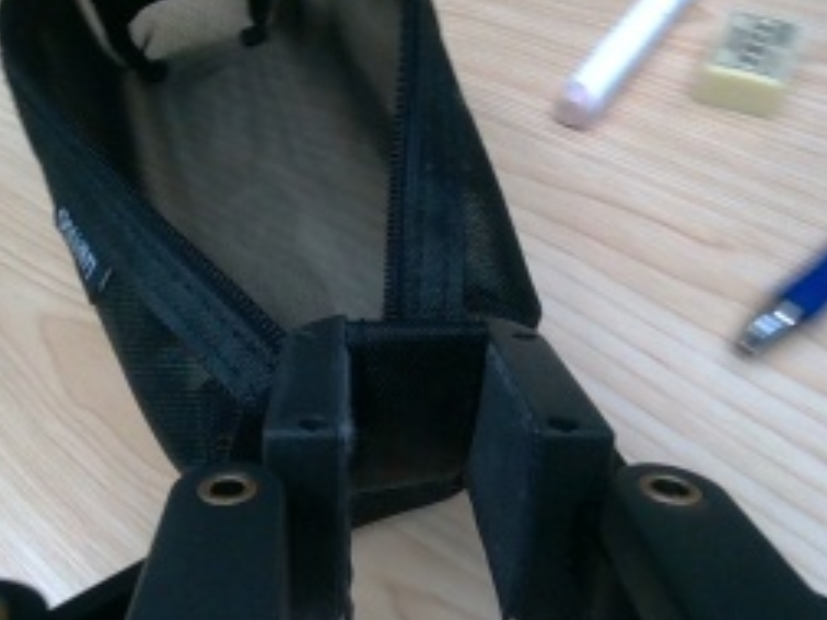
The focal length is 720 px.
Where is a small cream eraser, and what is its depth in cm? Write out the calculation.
Pixel: (746, 73)
Endpoints: (713, 51), (788, 76)
Size in pixels = √((788 - 713)² + (76 - 51)²) = 79 px
Physical size ≈ 2.2 cm
Depth = focal length · physical size / size in pixels = 720 · 2.2 / 79 = 20.1 cm
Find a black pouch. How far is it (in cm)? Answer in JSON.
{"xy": [247, 126], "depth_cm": 23.8}
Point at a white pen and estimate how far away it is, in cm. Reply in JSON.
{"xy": [585, 93], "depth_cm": 21.7}
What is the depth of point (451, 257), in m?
0.113
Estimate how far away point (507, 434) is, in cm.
8.4
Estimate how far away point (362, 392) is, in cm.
9.7
